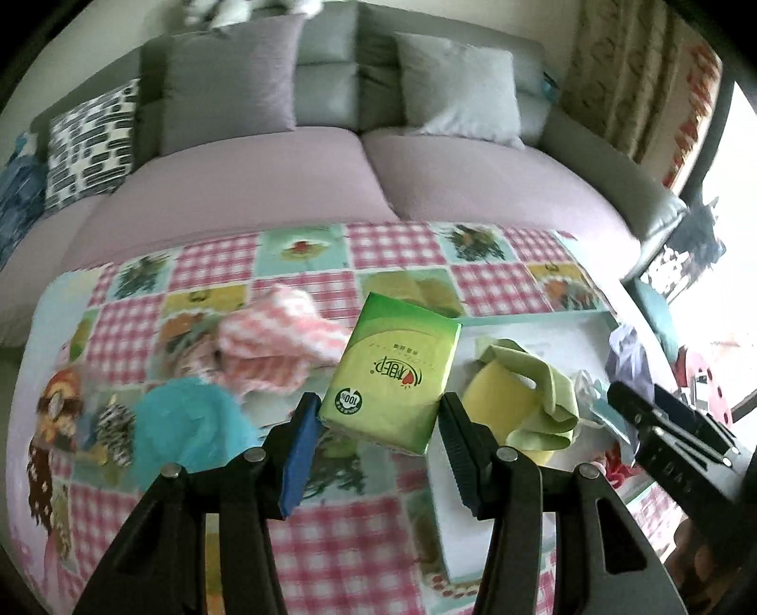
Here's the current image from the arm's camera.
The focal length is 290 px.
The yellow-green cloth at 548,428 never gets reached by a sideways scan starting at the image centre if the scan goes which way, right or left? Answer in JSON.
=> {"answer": "left"}
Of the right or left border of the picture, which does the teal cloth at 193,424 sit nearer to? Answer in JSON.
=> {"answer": "left"}
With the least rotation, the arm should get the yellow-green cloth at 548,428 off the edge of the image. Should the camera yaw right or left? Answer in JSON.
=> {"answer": "left"}
